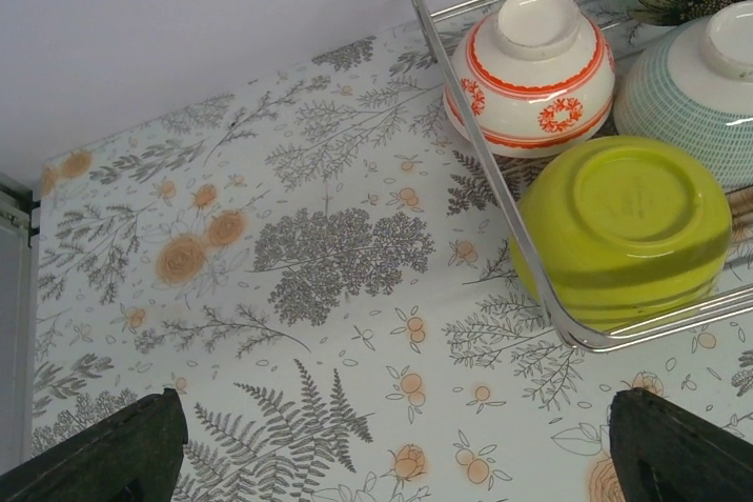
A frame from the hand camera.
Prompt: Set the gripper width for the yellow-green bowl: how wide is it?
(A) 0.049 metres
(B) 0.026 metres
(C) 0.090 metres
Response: (C) 0.090 metres

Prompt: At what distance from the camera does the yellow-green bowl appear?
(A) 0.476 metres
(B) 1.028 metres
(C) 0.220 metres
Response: (C) 0.220 metres

